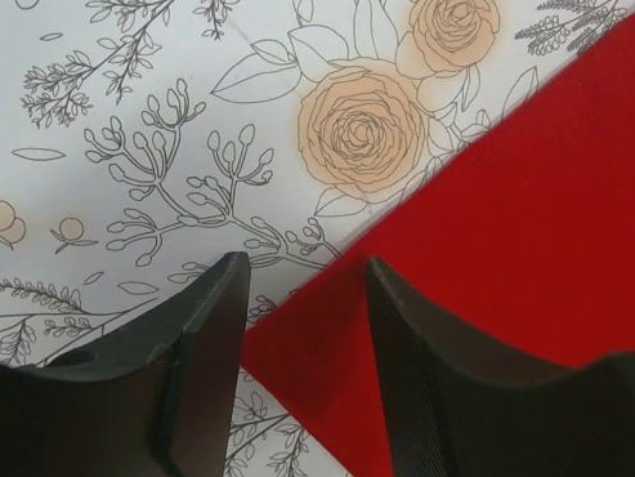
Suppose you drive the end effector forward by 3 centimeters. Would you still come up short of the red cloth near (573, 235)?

no

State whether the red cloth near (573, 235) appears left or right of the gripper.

right

